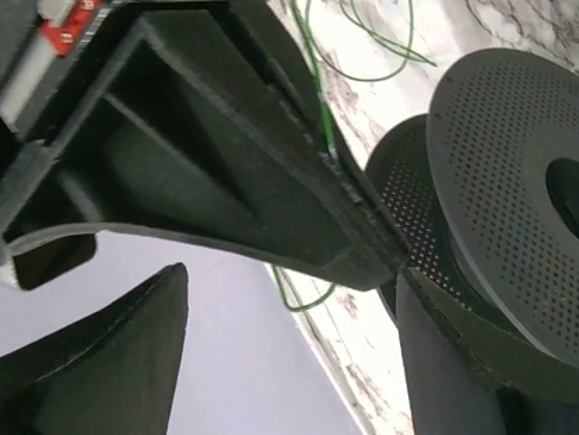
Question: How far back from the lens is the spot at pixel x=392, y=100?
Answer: Approximately 45.3 centimeters

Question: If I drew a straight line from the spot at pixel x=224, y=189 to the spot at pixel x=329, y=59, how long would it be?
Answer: Approximately 36.5 centimeters

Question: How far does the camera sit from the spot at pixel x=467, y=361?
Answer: Approximately 8.3 centimeters

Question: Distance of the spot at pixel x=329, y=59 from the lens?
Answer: Approximately 47.7 centimeters

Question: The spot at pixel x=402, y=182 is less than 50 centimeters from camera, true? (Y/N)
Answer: Y

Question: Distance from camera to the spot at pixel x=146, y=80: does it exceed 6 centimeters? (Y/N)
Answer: Y

